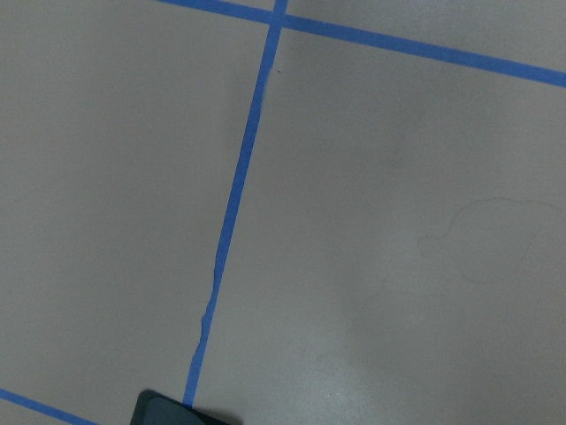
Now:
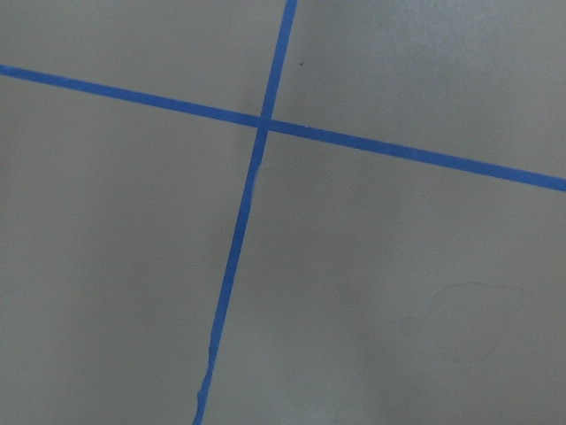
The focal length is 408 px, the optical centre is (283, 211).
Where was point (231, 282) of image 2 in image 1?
[237, 198]
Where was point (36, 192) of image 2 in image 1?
[22, 100]
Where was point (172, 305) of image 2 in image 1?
[173, 224]
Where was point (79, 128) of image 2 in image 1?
[67, 27]
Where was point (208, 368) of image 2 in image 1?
[212, 290]
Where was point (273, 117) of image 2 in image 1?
[287, 11]
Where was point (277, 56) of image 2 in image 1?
out of view
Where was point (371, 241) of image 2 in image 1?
[392, 153]
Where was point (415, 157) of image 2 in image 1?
[445, 58]
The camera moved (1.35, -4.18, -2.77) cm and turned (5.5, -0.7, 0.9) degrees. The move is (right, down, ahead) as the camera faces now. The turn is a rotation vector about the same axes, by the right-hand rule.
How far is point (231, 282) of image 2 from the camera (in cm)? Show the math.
Match in image 1: (237, 198)
Lens distortion: small
Without the rotation = (237, 198) rotated by (-5.5, 0.7, -0.9) degrees = (242, 238)
Shift in y = 238 - 282 = -44 px
Pixels from centre = 238 - 211 = 27 px
Depth = (focal length × move down - pixels from centre × move ahead) / shift = (408 × (-4.18) - 27 × (-2.77)) / (-44) = (-1705.44 - (-74.79)) / (-44) = -1630.65 / (-44) = 37.1 cm
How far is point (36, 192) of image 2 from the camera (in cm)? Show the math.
Match in image 1: (22, 100)
Lens distortion: small
Without the rotation = (22, 100) rotated by (-5.5, 0.7, -0.9) degrees = (33, 146)
Shift in y = 146 - 192 = -46 px
Pixels from centre = 146 - 211 = -65 px
Depth = (focal length × move down - pixels from centre × move ahead) / shift = (408 × (-4.18) - (-65) × (-2.77)) / (-46) = (-1705.44 - 180.05) / (-46) = -1885.49 / (-46) = 41.0 cm
